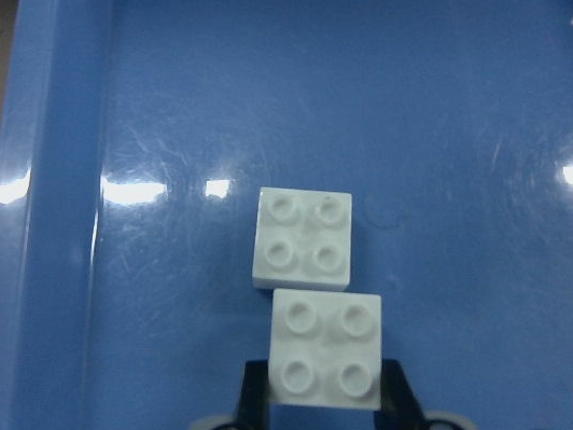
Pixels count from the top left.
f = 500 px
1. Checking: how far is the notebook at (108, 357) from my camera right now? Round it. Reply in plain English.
No notebook in view, so I can't say.
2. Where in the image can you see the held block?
(325, 350)
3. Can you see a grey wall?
No.
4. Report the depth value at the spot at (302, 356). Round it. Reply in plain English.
Close to 14 cm.
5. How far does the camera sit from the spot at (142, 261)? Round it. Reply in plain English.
It's about 18 cm away.
